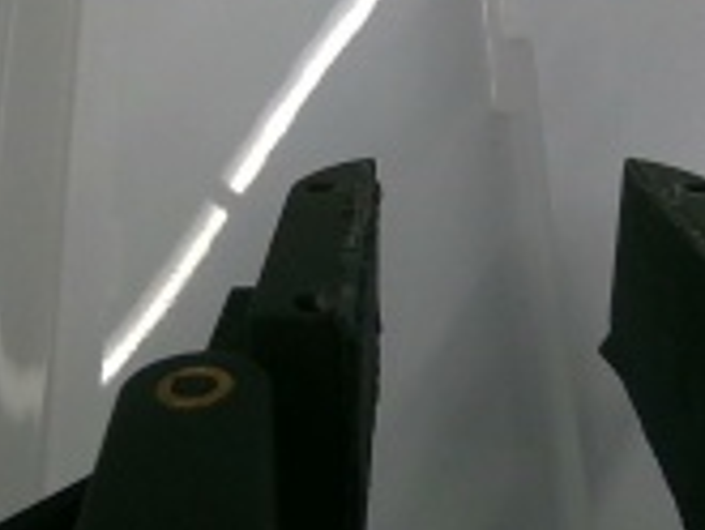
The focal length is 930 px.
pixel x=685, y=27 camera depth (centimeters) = 13.6
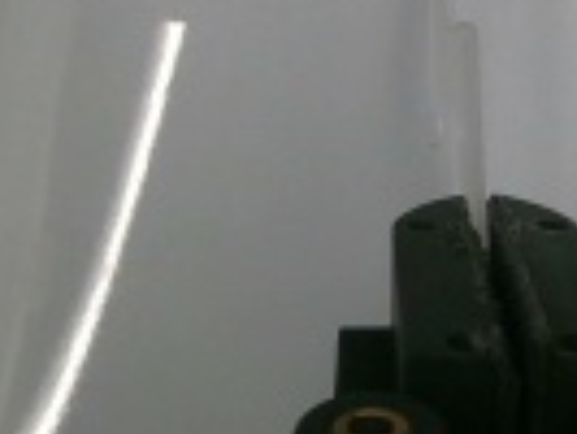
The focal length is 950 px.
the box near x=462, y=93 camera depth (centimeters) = 14.3
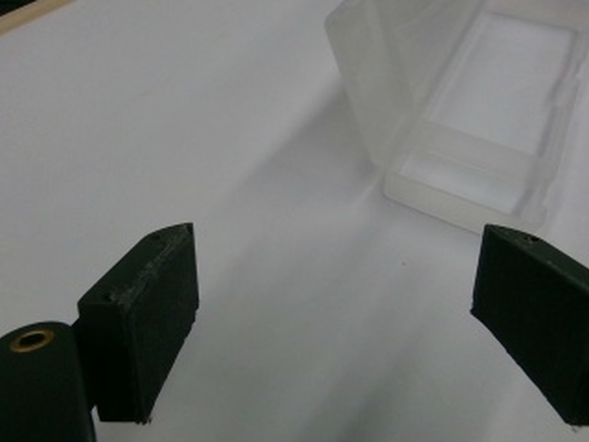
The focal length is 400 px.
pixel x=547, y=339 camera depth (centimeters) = 7.8
